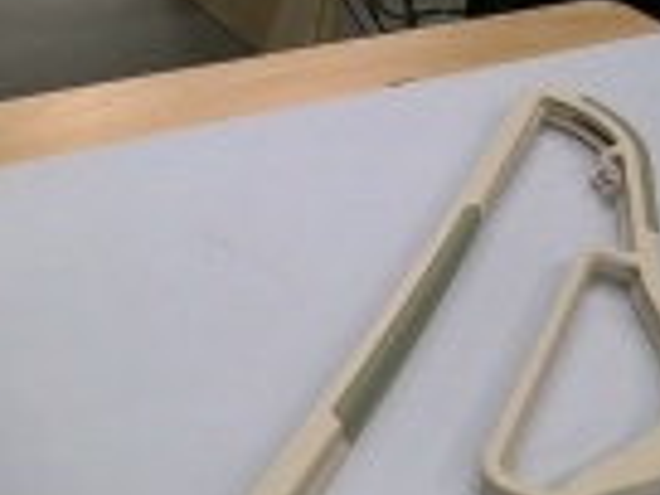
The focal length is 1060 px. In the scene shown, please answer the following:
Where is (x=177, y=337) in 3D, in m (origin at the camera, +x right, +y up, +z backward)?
(-0.056, -0.033, -0.388)

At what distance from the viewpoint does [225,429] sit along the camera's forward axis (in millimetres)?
352

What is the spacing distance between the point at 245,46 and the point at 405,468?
69.46 inches

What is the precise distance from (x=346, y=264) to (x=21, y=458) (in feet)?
0.53

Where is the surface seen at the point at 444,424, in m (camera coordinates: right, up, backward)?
(0.039, -0.062, -0.365)

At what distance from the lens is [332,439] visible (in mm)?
348

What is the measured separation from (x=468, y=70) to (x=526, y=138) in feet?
0.42

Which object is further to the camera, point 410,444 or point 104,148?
point 104,148

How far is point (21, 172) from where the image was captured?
0.47 metres

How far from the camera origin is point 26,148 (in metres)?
0.52

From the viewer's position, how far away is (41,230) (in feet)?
1.42

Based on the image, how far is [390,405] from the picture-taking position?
37.1 cm

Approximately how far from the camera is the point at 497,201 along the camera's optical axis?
0.49 meters

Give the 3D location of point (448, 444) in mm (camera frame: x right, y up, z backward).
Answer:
(40, -67, -358)

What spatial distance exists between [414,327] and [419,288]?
0.070ft

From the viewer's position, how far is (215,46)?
2.03 metres

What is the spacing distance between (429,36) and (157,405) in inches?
15.85

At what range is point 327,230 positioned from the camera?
0.46 metres

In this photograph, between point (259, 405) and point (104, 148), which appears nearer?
point (259, 405)
